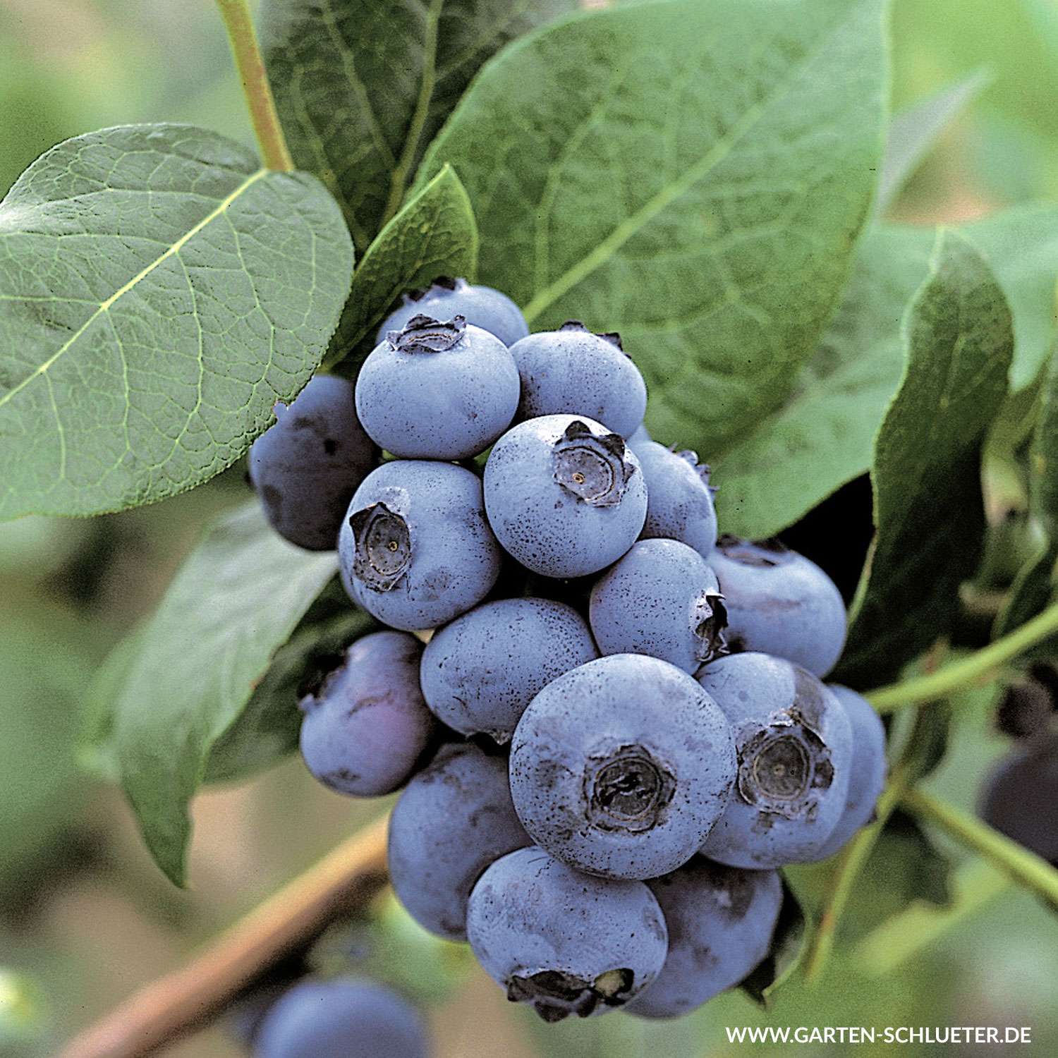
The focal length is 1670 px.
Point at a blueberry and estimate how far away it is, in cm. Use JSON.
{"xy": [622, 766], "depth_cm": 11.6}
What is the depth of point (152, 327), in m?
0.127
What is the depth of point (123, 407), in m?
0.124
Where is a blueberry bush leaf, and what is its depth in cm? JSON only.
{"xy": [932, 463], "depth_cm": 15.5}
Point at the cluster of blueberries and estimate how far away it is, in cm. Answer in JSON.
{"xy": [563, 660], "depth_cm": 12.4}
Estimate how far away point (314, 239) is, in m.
0.140
